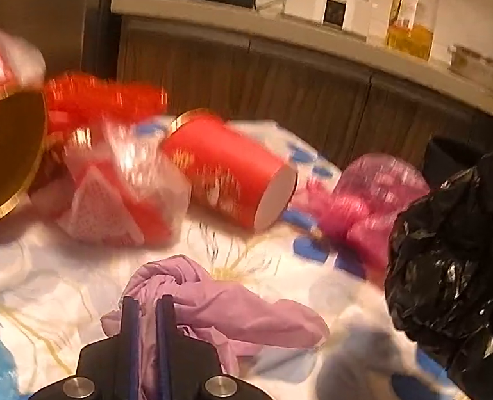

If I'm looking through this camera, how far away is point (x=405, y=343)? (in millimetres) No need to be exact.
223
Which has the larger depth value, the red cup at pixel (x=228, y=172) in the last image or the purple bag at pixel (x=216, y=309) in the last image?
red cup
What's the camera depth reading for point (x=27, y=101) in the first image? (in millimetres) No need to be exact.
192
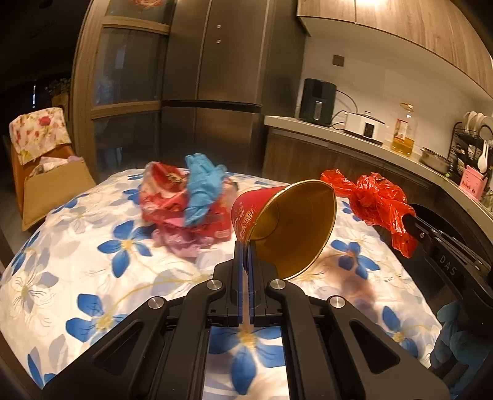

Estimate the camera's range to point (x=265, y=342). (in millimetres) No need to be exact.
156
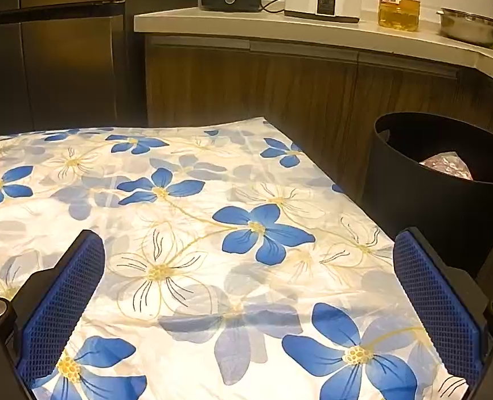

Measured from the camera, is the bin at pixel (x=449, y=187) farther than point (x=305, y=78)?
No.
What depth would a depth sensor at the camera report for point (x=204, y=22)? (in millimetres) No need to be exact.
853
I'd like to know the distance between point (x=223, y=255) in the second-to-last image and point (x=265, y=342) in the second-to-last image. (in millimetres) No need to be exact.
131
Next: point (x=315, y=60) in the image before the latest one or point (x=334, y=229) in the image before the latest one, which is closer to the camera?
point (x=334, y=229) in the image before the latest one
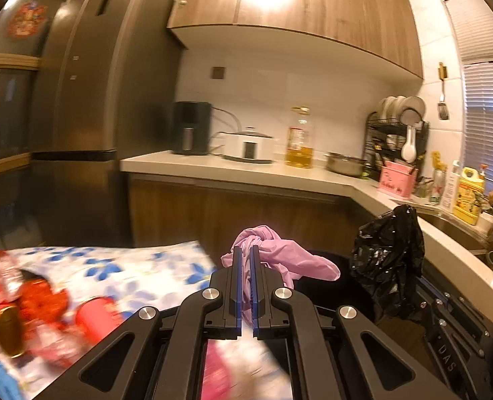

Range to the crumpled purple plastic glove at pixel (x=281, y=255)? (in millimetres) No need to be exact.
126
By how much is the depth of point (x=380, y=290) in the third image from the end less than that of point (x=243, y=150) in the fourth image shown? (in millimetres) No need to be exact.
778
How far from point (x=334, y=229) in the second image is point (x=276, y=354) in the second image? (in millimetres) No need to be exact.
269
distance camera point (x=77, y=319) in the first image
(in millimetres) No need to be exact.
173
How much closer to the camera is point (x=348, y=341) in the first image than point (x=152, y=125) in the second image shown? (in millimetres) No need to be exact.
957
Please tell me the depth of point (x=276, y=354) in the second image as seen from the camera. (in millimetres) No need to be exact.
144
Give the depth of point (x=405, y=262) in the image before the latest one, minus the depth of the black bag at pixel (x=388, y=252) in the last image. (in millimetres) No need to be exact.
-26
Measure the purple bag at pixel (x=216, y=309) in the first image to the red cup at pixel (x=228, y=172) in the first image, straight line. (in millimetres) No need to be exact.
143
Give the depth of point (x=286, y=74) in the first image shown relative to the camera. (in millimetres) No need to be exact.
892
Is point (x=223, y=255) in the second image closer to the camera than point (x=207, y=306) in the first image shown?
No.
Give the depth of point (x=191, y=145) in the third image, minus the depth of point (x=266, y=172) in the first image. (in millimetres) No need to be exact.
292
